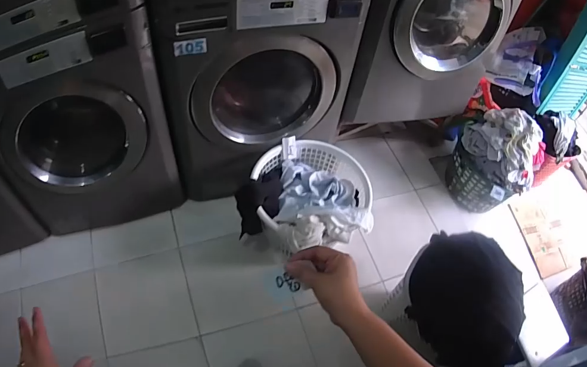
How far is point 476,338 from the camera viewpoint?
36.95 inches

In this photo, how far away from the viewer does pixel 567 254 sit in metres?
1.83

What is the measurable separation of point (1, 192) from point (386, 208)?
178.6 cm

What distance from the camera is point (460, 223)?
185.5 cm

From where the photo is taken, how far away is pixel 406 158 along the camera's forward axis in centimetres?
201.9

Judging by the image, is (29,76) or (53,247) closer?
(29,76)

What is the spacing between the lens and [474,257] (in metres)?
1.02

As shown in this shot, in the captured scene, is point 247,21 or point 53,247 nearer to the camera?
point 247,21

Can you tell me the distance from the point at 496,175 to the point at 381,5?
3.351 ft

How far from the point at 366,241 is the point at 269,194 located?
0.58m

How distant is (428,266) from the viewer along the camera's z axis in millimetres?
1074

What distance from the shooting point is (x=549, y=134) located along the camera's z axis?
1.68 metres

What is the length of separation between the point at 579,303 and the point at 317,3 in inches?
68.23

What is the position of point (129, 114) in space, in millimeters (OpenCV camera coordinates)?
(-556, -250, 1157)

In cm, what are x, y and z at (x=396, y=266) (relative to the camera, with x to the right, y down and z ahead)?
(47.4, 37.0, 160.0)

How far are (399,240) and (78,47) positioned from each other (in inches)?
60.94

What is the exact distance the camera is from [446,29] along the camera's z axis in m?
1.60

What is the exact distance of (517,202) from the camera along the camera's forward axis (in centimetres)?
211.4

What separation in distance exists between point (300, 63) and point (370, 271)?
947mm

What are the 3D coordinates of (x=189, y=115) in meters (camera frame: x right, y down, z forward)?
(-0.363, -0.248, 1.255)
